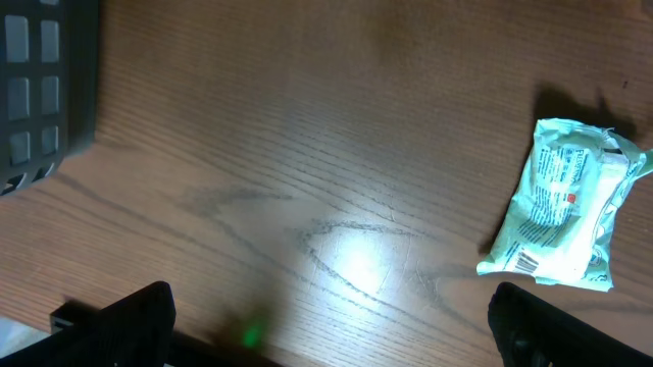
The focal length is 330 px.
The packet lies to the gripper's right.
